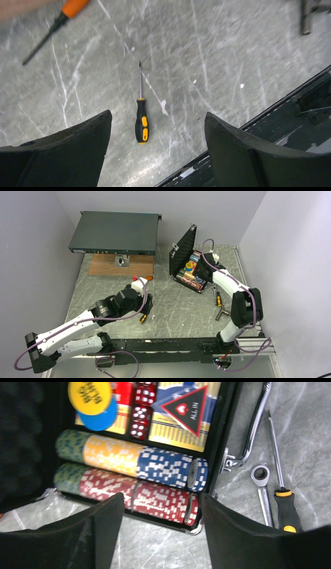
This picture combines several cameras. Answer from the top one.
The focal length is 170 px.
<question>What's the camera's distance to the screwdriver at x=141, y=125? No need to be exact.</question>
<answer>31 centimeters</answer>
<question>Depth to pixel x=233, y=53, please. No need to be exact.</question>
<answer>37 centimeters</answer>
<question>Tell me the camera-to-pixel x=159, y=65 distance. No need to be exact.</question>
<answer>35 centimeters</answer>
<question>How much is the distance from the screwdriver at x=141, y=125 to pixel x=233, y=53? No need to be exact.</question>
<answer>25 centimeters</answer>
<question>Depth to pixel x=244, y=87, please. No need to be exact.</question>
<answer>37 centimeters</answer>
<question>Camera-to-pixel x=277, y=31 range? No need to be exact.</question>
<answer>39 centimeters</answer>
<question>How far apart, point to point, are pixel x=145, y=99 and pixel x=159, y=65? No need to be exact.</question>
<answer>8 centimeters</answer>
